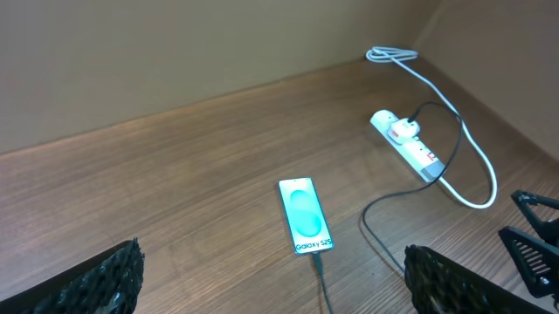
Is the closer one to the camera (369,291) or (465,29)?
(369,291)

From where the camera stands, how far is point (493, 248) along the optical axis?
0.550m

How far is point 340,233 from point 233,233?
18.9cm

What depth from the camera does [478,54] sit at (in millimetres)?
846

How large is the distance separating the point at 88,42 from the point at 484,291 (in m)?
0.527

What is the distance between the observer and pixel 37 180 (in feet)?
1.527

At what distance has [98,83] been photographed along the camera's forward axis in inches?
18.71

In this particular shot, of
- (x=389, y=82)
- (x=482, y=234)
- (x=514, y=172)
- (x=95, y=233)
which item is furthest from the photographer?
(x=389, y=82)

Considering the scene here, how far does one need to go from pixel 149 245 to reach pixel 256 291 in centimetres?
18.0

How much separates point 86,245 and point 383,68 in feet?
2.798

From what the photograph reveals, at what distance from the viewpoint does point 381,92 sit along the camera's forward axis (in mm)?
783

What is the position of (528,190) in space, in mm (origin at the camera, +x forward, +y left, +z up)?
(664, -590, -77)

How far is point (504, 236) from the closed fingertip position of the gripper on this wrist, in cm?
36.8

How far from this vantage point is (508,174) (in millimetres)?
684

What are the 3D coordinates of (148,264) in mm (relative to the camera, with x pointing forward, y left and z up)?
(422, 196, -160)

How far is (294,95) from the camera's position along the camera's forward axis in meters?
0.710

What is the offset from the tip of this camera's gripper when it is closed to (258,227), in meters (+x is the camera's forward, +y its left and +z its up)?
(0.393, 0.037, -0.085)

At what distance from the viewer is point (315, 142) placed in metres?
0.629

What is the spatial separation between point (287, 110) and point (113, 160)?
379 mm

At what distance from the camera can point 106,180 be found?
48.9 cm

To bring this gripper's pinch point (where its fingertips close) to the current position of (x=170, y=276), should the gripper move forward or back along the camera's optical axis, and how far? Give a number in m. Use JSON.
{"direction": "forward", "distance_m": 0.322}

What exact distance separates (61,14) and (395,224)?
627 millimetres

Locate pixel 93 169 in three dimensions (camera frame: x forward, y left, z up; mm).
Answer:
(495, 329, -20)

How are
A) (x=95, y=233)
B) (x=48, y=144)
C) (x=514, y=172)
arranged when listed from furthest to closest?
1. (x=514, y=172)
2. (x=48, y=144)
3. (x=95, y=233)

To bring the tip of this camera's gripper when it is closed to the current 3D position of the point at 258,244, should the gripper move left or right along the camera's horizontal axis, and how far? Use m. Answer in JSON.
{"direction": "left", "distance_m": 0.035}

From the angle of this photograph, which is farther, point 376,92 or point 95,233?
point 376,92

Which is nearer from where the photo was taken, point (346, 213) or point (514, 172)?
point (346, 213)
